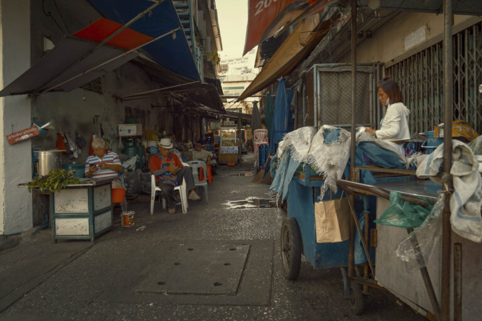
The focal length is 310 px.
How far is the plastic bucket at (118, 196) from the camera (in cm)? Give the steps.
Edge pixels: (118, 188), (118, 203)
Actual size ≈ 26.9 cm
Size in pixels = 203 - 188 = 15 px
Depth = focal length · actual size / size in pixels = 310 · 26.9 / 15 = 555.9 cm
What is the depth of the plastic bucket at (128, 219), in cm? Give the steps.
Edge pixels: (128, 210), (128, 227)
Actual size ≈ 28.8 cm
Size in pixels = 227 - 210 = 17 px
Depth = focal length · actual size / size in pixels = 310 · 28.8 / 17 = 525.2 cm
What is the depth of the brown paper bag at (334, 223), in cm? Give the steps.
Edge pixels: (332, 199), (332, 243)
Actual size ≈ 33.7 cm
Size in pixels = 243 - 199 = 44 px
Depth = focal length · actual size / size in pixels = 310 · 33.7 / 44 = 237.4 cm
